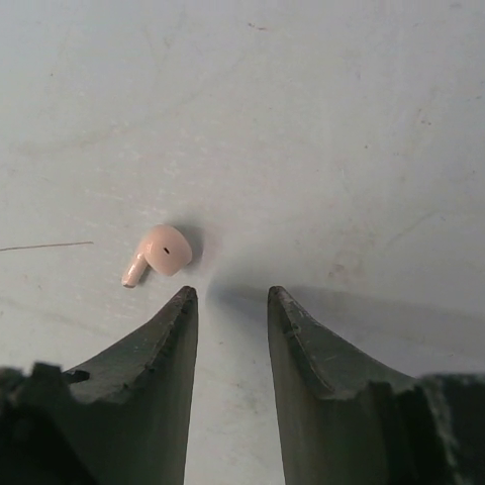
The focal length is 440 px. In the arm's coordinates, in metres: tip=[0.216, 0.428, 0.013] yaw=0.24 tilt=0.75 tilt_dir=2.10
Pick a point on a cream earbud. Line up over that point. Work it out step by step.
Cream earbud: at (165, 253)
Where the gripper would land: (235, 290)
Offset right in the image ~ -0.023 m
Offset up in the image ~ 0.014 m
Image right, in the arm's axes = (cos(yaw), sin(yaw)) = (cos(0.24), sin(0.24)) = (0.971, 0.238)
Image up, in the arm's axes = (-sin(yaw), cos(yaw)) = (-0.238, 0.971)
Move = offset right * image right + offset up * image up = -0.023 * (0.971, 0.238) + 0.014 * (-0.238, 0.971) = (-0.026, 0.008) m
Goal = tip + move = (0.216, 0.428) + (-0.026, 0.008) = (0.190, 0.436) m
Length of the move = sqrt((-0.026)**2 + 0.008**2) = 0.027 m
Lined up to begin with (within 0.02 m)? 0.027 >= 0.02, so no
